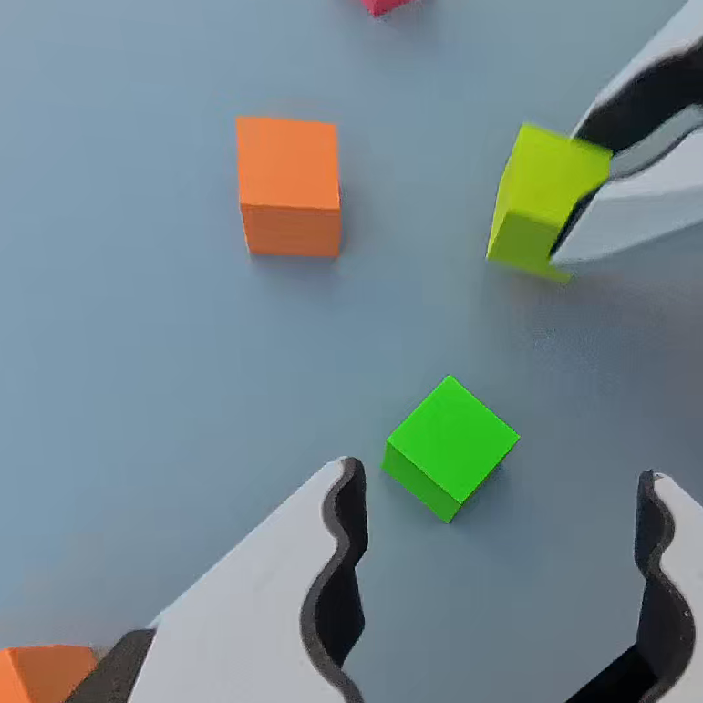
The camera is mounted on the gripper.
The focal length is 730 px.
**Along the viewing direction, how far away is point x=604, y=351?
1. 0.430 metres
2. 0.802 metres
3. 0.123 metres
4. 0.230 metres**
4. 0.230 metres

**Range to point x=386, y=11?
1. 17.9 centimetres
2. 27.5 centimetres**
2. 27.5 centimetres

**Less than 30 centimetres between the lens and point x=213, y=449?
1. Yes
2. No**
1. Yes

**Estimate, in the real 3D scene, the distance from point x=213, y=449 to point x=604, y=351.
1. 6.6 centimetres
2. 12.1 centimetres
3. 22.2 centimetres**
2. 12.1 centimetres

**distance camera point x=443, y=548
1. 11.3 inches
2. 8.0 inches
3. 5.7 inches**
2. 8.0 inches

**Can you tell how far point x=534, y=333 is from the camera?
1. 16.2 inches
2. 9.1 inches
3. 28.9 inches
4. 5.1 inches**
2. 9.1 inches

